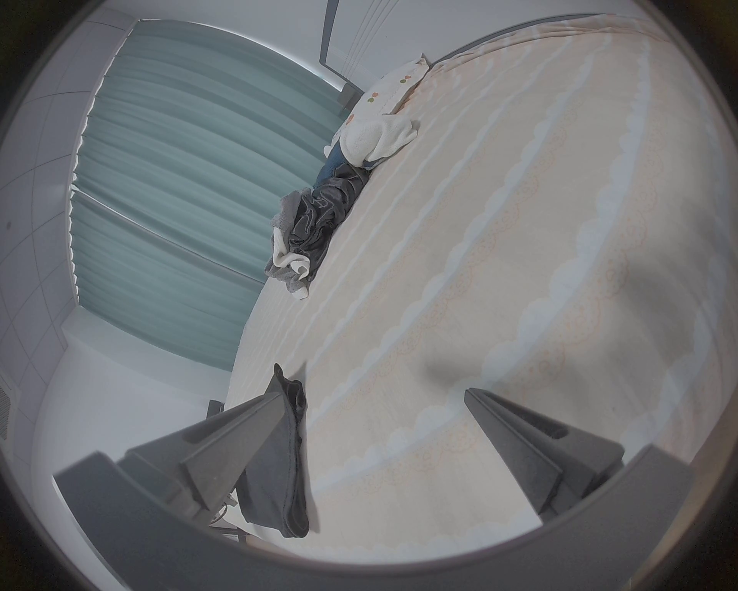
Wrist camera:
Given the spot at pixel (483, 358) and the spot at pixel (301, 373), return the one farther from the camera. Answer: The spot at pixel (301, 373).
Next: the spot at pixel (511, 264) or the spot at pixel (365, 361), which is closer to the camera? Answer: The spot at pixel (511, 264).
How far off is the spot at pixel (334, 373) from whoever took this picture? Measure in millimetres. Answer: About 219 millimeters.
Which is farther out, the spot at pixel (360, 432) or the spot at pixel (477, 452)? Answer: The spot at pixel (360, 432).
